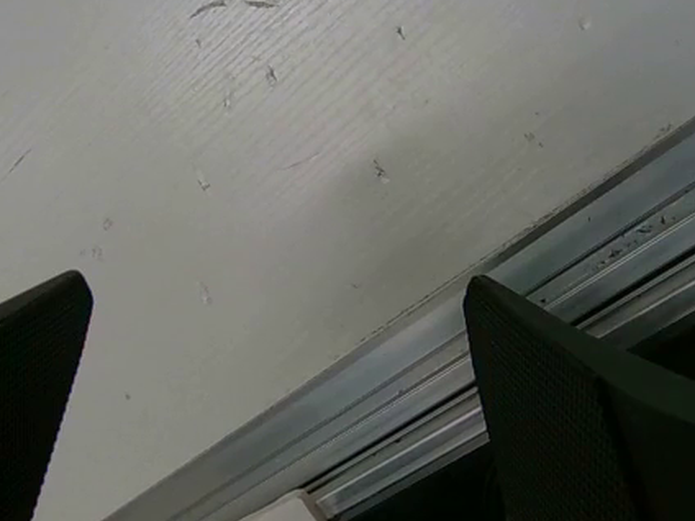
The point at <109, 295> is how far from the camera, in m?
0.28 m
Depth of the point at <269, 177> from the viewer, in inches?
10 in
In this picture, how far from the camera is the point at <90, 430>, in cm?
30 cm
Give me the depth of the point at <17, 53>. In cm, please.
26 cm
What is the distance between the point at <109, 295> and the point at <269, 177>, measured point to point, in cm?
9 cm
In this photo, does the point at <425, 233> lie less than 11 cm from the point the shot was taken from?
no
